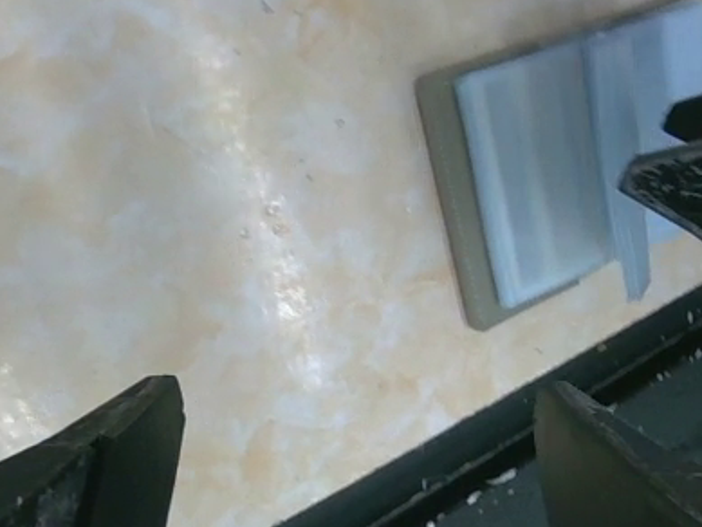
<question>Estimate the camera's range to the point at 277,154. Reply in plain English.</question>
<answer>It's about 27.0 cm away.</answer>
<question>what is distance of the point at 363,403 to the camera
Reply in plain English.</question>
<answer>About 30.2 cm from the camera.</answer>
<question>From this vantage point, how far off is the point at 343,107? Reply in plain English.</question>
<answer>28.0 cm from the camera.</answer>
